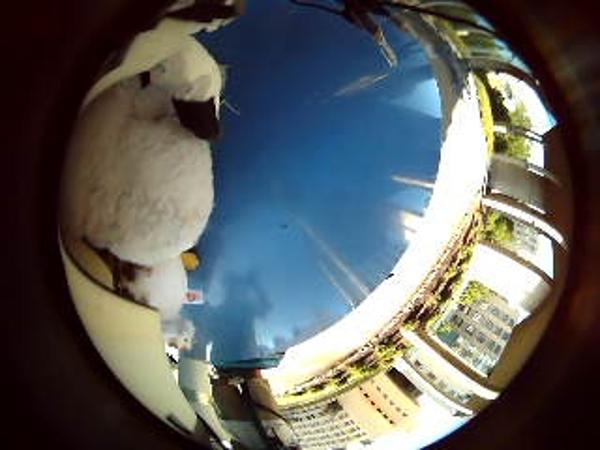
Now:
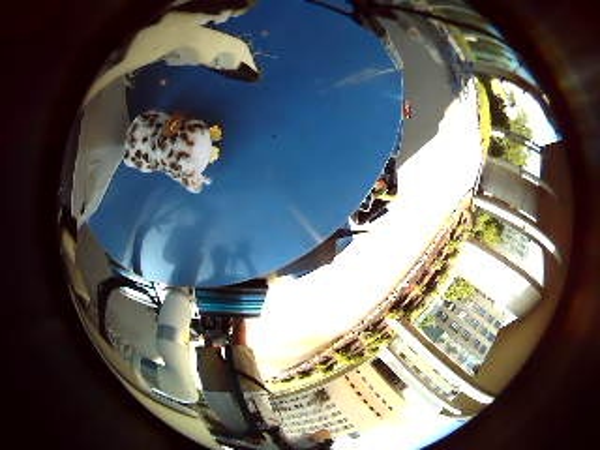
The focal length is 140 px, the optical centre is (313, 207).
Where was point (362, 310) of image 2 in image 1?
[377, 324]
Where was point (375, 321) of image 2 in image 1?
[390, 334]
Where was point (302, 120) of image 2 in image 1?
[329, 190]
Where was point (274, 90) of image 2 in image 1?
[276, 141]
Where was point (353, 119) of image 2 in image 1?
[396, 168]
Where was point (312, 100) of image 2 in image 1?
[342, 150]
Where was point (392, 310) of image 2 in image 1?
[407, 321]
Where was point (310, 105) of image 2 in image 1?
[340, 161]
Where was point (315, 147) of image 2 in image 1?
[348, 225]
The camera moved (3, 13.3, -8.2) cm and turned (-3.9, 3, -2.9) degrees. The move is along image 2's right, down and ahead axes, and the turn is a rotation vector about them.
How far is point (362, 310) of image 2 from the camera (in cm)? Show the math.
Match in image 1: (377, 324)
Lens distortion: too large to triangulate
Depth ≈ 267.8 cm
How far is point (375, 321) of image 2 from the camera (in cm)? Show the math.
Match in image 1: (390, 334)
Lens distortion: too large to triangulate
Depth ≈ 333.3 cm
